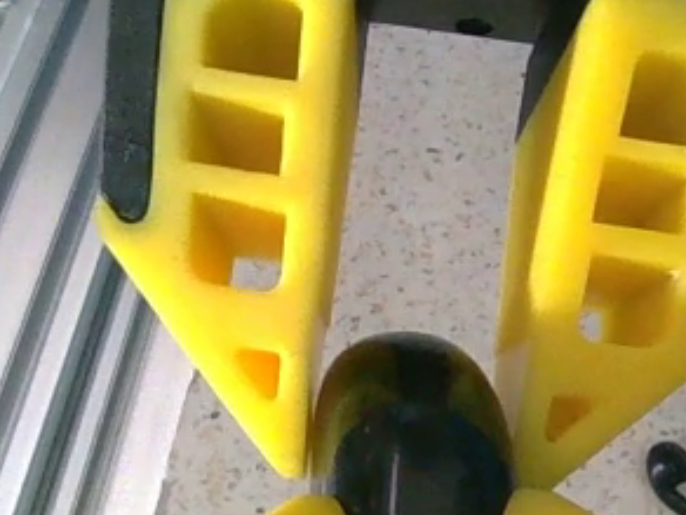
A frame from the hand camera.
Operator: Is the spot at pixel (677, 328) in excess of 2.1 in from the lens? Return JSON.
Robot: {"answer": true}
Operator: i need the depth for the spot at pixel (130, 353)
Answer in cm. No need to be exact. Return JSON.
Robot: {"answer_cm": 33}
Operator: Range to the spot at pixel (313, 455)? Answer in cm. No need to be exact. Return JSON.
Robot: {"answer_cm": 10}
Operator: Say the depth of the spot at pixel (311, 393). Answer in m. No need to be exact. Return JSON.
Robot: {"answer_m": 0.11}
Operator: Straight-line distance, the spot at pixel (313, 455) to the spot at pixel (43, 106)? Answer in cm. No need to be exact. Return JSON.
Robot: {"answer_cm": 29}
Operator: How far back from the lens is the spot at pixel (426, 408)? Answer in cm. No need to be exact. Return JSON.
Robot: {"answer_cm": 9}
